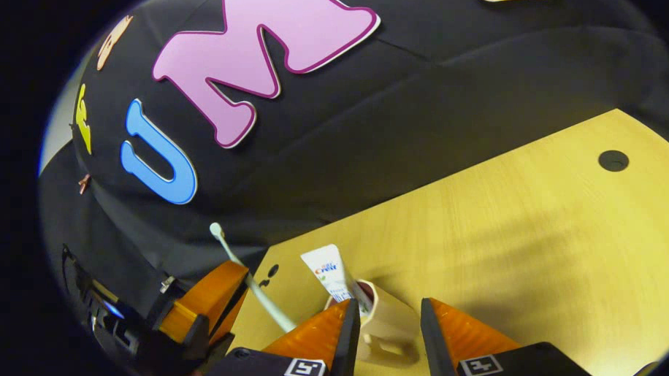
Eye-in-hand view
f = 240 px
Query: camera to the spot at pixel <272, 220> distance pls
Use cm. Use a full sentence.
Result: The camera depth at the spot at pixel <272, 220> is 63.8 centimetres.
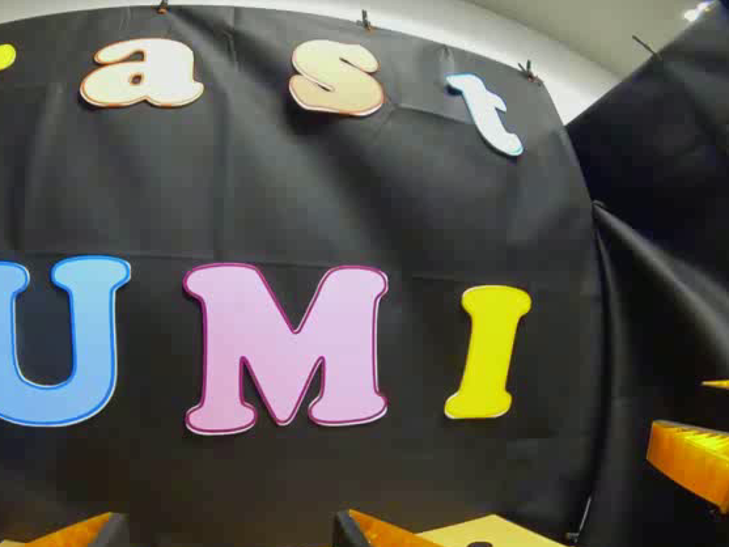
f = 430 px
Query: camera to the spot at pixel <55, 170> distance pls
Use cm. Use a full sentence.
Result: The camera depth at the spot at pixel <55, 170> is 56.4 centimetres.
